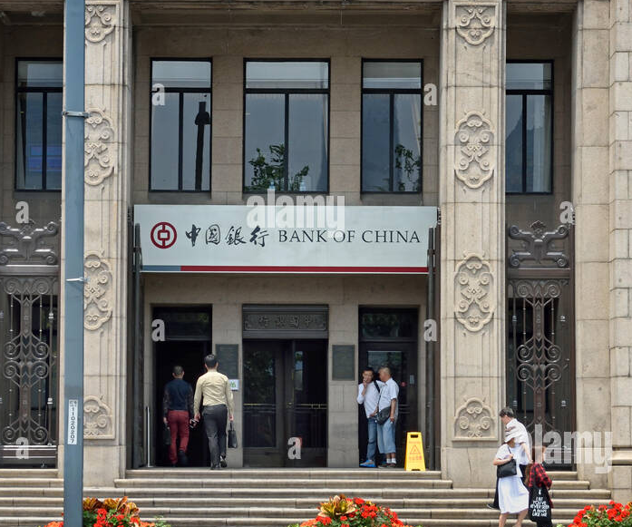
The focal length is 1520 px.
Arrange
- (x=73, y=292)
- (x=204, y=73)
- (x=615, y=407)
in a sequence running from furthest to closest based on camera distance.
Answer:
1. (x=204, y=73)
2. (x=615, y=407)
3. (x=73, y=292)

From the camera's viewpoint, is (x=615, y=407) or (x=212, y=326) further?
(x=212, y=326)

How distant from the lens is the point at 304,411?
87.2ft

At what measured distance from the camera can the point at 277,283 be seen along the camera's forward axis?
26058 millimetres

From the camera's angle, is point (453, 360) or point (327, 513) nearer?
point (327, 513)

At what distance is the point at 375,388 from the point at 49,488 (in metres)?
5.74

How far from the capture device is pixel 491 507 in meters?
21.9

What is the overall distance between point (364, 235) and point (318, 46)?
334cm

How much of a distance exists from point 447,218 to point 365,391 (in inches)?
152

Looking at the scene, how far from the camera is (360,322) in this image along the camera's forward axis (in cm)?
2638

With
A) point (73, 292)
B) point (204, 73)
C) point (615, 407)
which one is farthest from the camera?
point (204, 73)

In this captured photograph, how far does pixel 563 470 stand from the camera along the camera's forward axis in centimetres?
2318

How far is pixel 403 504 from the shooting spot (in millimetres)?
21819

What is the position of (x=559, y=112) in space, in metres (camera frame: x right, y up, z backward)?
(4.03, 2.51, -25.34)

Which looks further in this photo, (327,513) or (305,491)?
(305,491)

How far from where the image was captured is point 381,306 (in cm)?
2632

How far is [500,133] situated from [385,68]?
4052 mm

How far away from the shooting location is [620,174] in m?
22.1

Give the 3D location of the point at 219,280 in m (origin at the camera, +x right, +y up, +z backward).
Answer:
(-1.64, -0.29, -26.03)

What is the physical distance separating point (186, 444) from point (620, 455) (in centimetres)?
730

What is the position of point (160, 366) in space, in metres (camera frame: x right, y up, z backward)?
(-2.70, -1.80, -26.49)

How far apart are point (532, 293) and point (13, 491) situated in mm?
8305

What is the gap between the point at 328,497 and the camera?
72.8 feet
